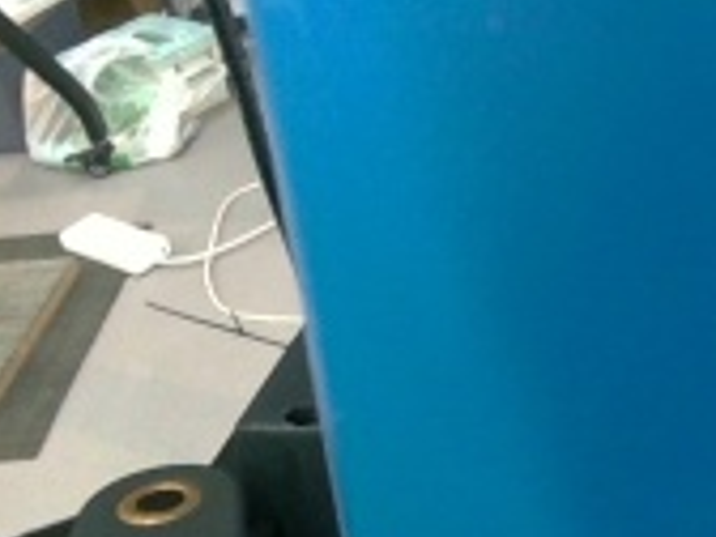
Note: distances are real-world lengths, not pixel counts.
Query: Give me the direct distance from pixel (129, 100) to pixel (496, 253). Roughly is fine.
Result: 2.7 m
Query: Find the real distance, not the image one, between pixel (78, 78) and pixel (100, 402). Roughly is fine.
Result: 1.2 m
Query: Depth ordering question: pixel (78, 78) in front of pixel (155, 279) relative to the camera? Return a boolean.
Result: false
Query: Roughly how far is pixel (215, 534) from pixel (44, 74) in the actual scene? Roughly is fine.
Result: 2.5 m
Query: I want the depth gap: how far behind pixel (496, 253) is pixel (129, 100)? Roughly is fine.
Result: 2.6 m
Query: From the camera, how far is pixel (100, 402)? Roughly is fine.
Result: 1.6 m
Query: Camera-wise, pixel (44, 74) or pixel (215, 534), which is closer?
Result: pixel (215, 534)
